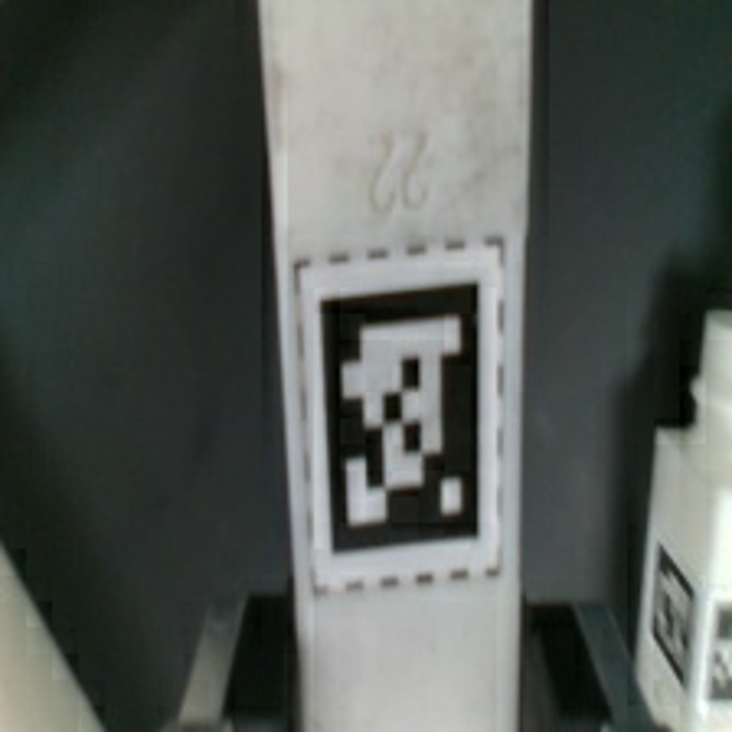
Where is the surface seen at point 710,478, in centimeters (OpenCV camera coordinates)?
(10.7, 2.1, 16.3)

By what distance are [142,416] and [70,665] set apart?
6.0cm

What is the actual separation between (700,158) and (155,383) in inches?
7.39

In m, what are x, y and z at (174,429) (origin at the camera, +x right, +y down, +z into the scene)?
(-0.067, 0.013, 0.176)

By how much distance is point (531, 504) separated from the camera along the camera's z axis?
187mm

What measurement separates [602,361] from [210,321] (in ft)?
0.443

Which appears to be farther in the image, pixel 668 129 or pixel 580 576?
pixel 580 576

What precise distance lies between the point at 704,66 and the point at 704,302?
0.045 m

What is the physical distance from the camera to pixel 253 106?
16.3cm

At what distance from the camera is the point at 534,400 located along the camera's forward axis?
7.17 inches

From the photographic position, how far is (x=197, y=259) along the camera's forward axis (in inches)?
6.65

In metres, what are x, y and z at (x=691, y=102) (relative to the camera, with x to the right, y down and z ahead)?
(0.105, -0.048, 0.171)

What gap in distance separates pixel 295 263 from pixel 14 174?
0.458ft

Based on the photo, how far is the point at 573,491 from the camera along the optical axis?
188mm

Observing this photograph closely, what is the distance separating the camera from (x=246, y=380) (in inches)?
6.90

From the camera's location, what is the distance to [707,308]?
181 mm

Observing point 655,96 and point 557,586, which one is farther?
point 557,586

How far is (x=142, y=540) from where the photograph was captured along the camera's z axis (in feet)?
0.593

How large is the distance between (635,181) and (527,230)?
0.037m

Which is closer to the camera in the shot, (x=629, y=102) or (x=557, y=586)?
(x=629, y=102)

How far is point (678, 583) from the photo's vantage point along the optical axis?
0.175 m
